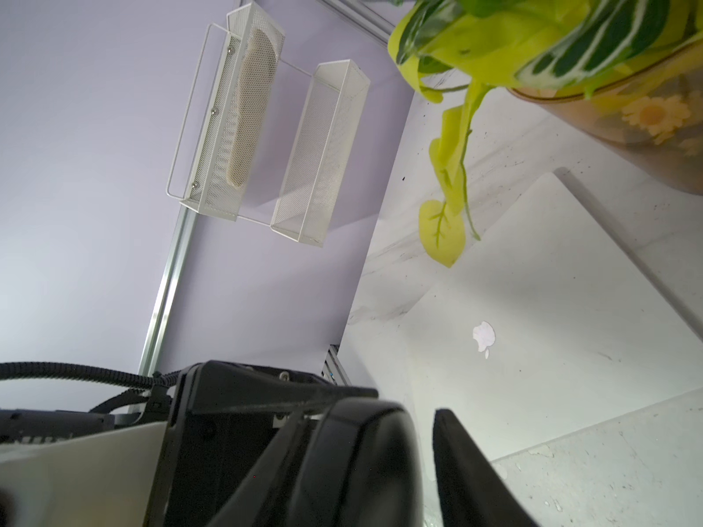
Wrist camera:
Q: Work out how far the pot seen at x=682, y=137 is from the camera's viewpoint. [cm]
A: 14.5cm
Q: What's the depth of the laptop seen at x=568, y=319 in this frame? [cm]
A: 25.5cm
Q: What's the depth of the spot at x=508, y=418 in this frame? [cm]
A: 29.3cm
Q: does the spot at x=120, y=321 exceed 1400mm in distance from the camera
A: no
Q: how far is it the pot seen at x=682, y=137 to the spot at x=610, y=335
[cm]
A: 14.3cm
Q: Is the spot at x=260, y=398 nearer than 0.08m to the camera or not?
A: no
